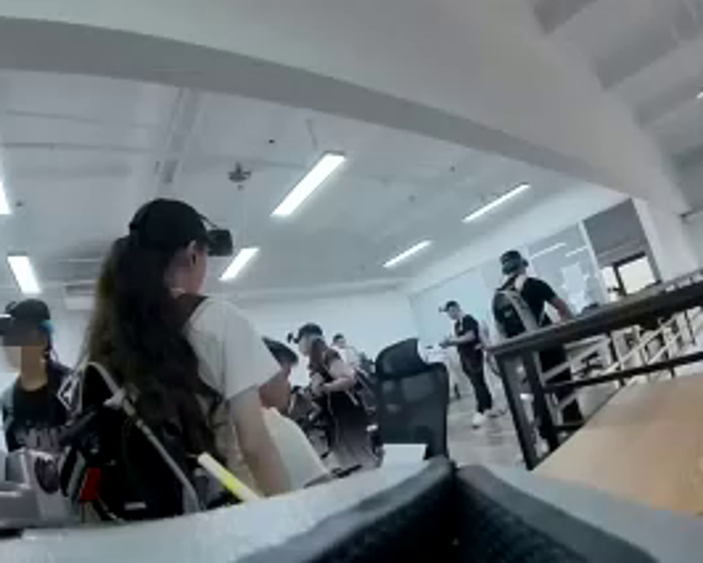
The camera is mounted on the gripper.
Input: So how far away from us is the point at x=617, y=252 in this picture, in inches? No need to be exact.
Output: 189 inches
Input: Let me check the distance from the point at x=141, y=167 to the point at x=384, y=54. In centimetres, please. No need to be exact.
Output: 319 centimetres
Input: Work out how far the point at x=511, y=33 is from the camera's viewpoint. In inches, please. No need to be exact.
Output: 108 inches
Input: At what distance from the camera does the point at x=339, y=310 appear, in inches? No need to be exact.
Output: 260 inches
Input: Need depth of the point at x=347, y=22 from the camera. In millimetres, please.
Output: 1713 millimetres
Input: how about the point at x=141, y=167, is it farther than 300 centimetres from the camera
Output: yes
